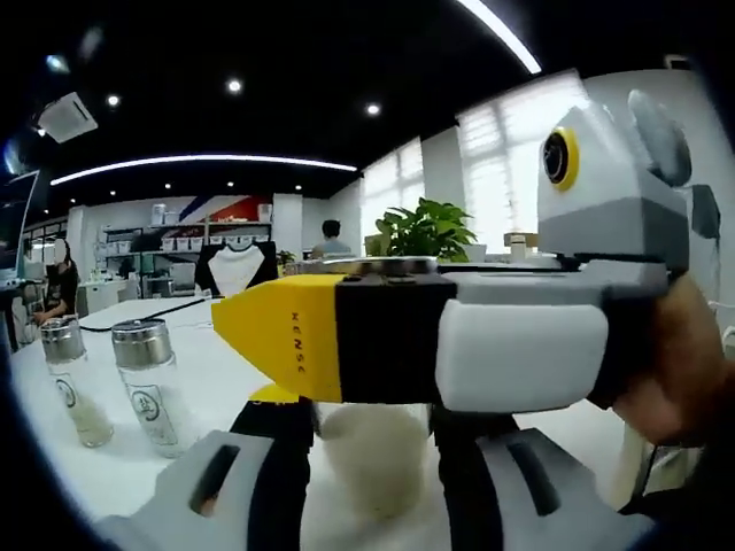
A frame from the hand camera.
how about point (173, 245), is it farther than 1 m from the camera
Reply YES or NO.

YES.

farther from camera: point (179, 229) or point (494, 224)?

Point (179, 229).

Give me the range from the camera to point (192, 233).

3.78 m.

